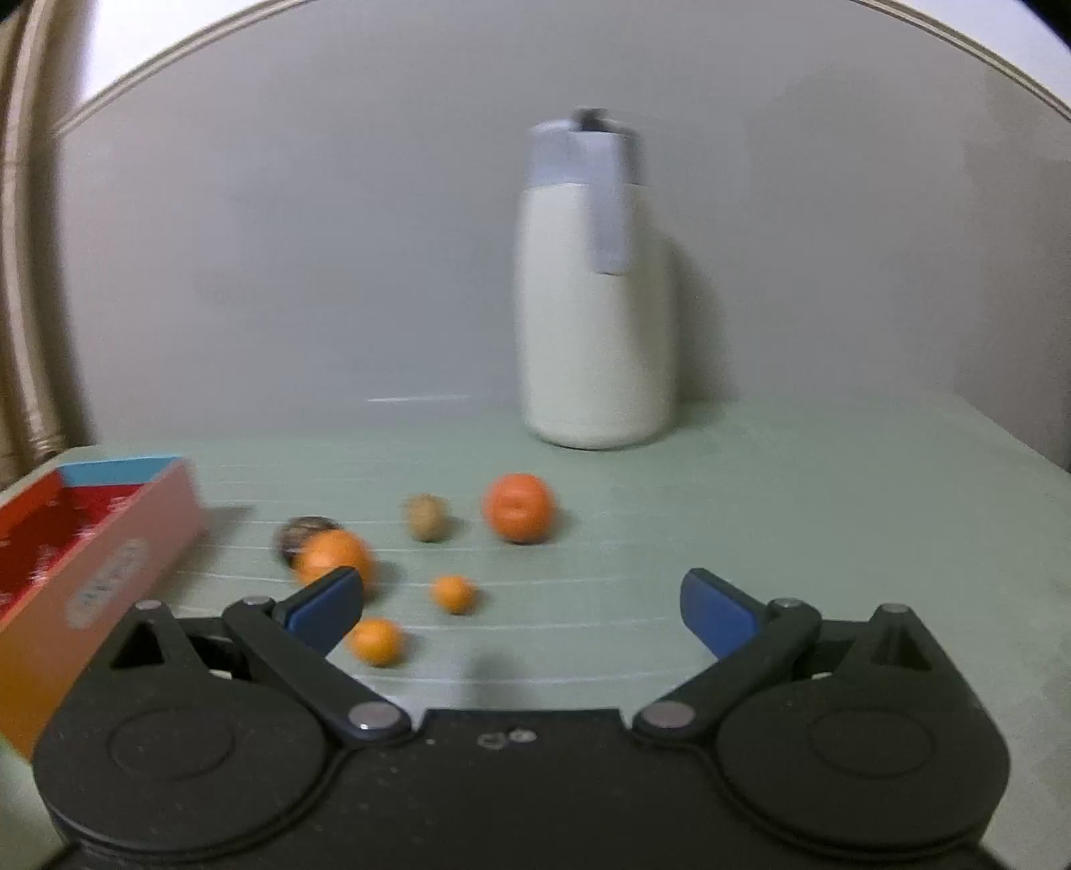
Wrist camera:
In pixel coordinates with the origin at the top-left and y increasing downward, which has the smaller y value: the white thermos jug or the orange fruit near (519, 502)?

the white thermos jug

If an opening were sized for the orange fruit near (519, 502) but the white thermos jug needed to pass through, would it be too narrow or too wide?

too narrow

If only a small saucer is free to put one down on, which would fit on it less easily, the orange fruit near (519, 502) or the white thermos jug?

the white thermos jug

